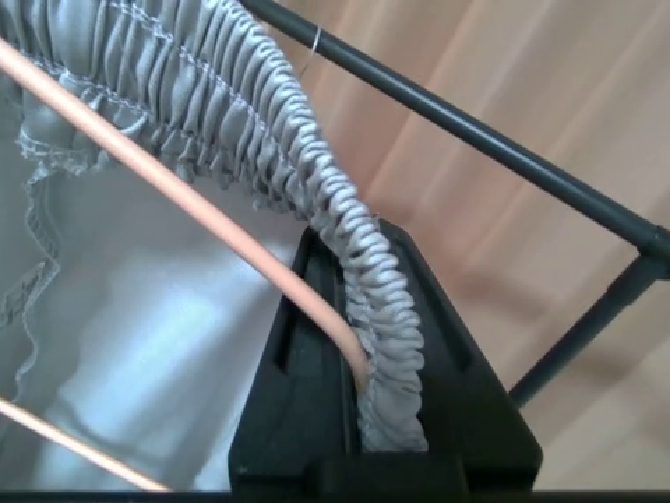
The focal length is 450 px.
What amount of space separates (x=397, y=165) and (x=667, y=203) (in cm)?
28.5

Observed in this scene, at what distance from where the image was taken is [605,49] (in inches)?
17.41

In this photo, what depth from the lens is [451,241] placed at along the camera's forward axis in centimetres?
57.3

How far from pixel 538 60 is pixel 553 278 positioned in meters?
0.25

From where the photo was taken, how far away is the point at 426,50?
490mm

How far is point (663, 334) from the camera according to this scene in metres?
0.54

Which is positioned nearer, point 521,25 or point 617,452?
point 521,25

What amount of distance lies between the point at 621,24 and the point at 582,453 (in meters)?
0.55

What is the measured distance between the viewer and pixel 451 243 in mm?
575

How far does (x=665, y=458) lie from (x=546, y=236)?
14.17 inches

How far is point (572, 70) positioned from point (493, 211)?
16.5 cm

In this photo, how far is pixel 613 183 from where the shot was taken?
489 mm

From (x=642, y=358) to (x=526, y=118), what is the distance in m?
0.33

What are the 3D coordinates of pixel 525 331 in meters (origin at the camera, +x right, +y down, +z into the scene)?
(0.246, 0.105, 0.599)

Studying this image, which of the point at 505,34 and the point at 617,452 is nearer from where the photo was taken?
the point at 505,34

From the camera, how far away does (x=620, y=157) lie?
18.72 inches

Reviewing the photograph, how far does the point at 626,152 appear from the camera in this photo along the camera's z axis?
472 millimetres

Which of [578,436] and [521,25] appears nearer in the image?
[521,25]

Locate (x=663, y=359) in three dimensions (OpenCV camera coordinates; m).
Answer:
(0.393, 0.130, 0.555)

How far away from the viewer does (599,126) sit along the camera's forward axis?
47.1 cm

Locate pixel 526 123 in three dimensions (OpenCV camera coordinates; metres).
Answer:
(0.203, -0.135, 0.490)
